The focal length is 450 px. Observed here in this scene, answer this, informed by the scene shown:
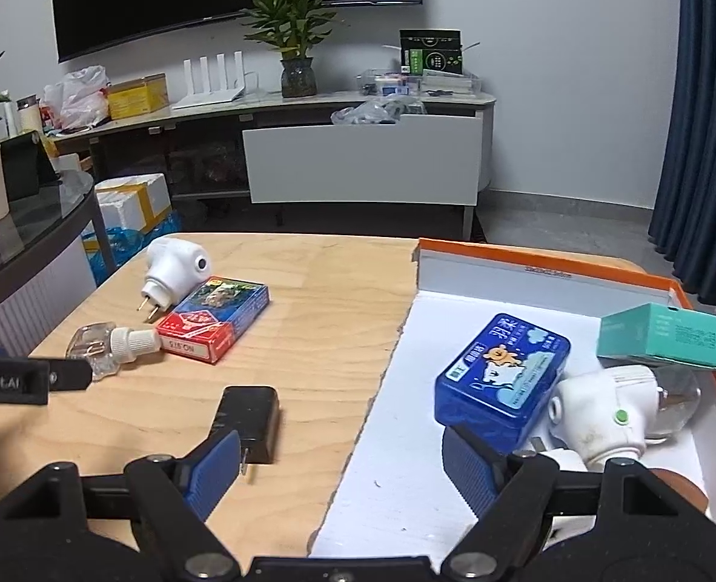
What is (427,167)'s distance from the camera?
110.7cm

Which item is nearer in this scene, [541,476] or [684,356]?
[541,476]

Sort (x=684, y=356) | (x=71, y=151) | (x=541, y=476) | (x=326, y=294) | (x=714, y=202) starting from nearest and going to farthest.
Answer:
1. (x=541, y=476)
2. (x=684, y=356)
3. (x=326, y=294)
4. (x=714, y=202)
5. (x=71, y=151)

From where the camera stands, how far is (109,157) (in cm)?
131.4

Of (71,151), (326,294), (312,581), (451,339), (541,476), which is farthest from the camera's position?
(71,151)

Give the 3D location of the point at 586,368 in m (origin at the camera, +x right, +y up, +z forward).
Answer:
(0.166, -0.053, 0.295)

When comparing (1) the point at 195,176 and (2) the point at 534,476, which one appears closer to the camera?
(2) the point at 534,476

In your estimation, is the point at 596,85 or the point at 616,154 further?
the point at 616,154

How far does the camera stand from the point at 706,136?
1009mm

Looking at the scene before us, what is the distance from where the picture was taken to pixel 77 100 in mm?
1239

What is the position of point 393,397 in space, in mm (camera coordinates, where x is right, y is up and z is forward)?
(23, -67, 282)

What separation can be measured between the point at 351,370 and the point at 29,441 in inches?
9.59

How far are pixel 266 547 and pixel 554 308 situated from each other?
0.290 metres

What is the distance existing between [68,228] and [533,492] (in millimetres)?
583

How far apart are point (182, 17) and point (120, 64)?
35.3cm

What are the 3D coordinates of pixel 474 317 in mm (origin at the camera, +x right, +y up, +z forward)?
(93, -20, 354)

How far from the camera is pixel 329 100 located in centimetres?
117.0

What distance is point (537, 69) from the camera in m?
1.322

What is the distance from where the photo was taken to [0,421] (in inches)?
10.32

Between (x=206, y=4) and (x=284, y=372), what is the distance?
1.487 metres

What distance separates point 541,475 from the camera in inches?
3.24

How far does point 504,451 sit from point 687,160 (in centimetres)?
139.6

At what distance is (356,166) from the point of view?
3.697 feet
